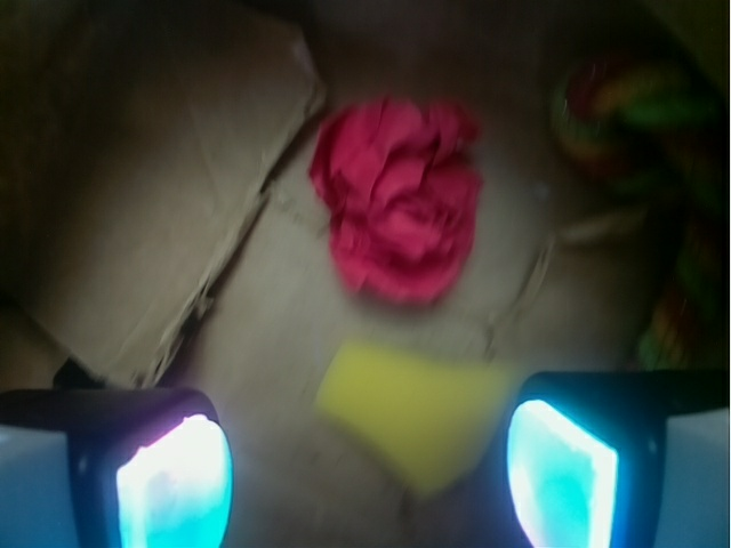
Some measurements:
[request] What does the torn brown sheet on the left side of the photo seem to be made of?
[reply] Cardboard
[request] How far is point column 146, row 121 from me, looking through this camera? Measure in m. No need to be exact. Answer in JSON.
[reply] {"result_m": 0.15}
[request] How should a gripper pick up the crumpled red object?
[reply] Gently, closing around its sides
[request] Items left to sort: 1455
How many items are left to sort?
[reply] 1455 items
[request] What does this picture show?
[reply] A dim, blurry view between two glowing gripper fingers shows a crumpled red object, a flat yellow piece, torn cardboard and a twisted multicoloured rope-like item.
